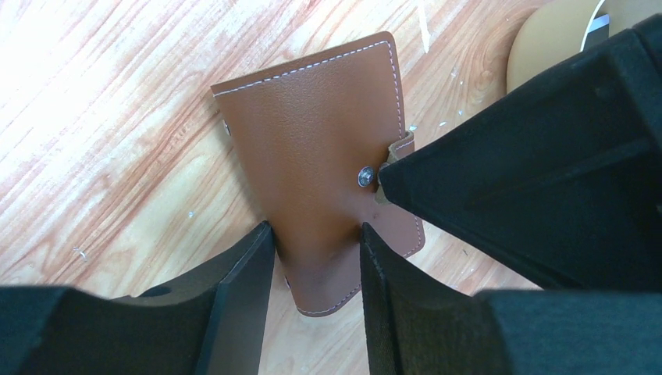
[request] What is the remaining forward travel for the fingers to reach the brown leather card holder @ (x=313, y=116)? Answer in a sentence.
[reply] It's 1.5cm.
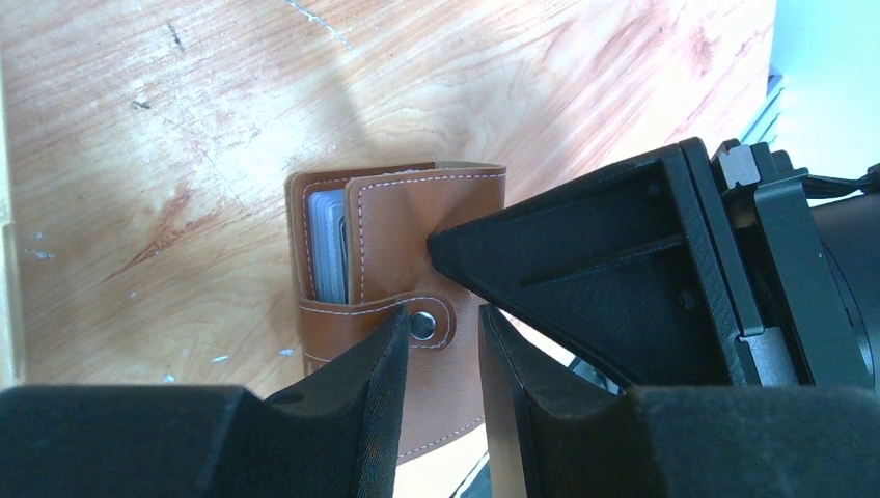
[request] What is the remaining forward travel for the fingers to reach the brown leather card holder @ (x=411, y=201)? Answer in a sentence.
[reply] It's 2.0cm.
